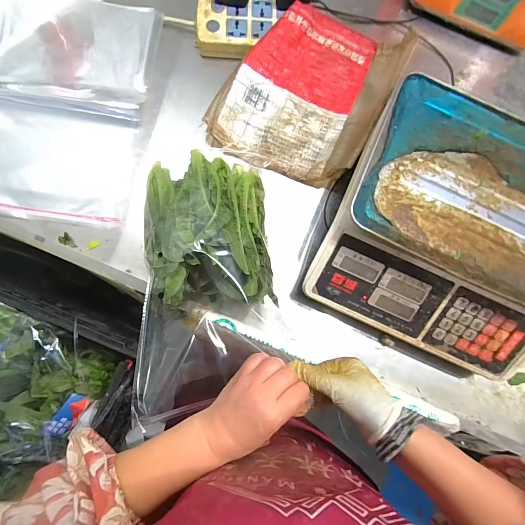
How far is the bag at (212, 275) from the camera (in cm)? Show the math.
Edge pixels: (198, 150), (182, 418)
Physical size ≈ 34.6 cm
Size in the image = √((198 - 182)² + (418 - 150)²) = 268 px
Focal length ≈ 310 px
Distance from the camera = focal length × physical size / size in the image = 310 × 34.6 / 268 = 40.0 cm
